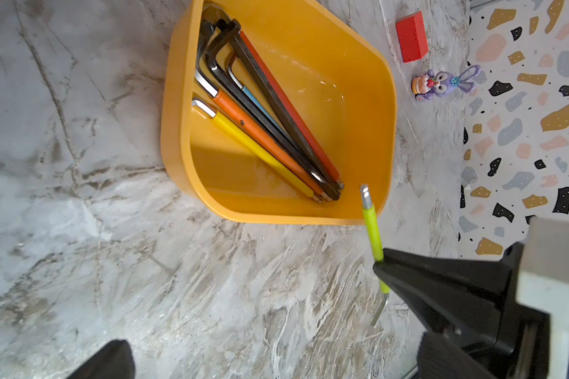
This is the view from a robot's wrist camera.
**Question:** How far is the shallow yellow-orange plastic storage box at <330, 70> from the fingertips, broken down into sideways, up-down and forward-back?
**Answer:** Right 59 mm / up 43 mm / forward 280 mm.

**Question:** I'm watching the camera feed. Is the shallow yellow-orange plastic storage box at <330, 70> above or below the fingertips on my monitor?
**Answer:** Above.

